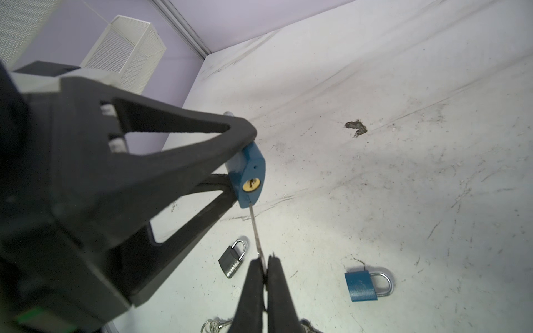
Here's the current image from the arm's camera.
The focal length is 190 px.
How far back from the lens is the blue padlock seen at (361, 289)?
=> approximately 19 centimeters
